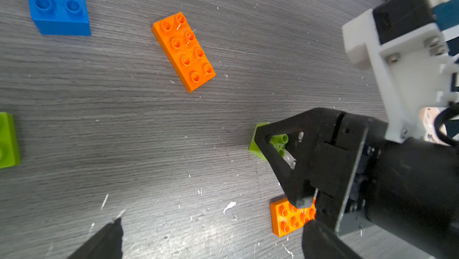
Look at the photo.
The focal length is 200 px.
How far laterally do the gripper fingers have to travel to be aligned with the blue square brick @ column 57, row 0? Report lengths in centimeters. Just the number. Count left as positive. +10.1
What's the tool-frame vertical offset between the gripper's line and the blue square brick @ column 57, row 0? Report lengths in centimeters. Just the number. Use signs: + is down. -9.8
From the camera, how far is the blue square brick @ column 57, row 0? Report lengths in centimeters. Just the number. 13.0
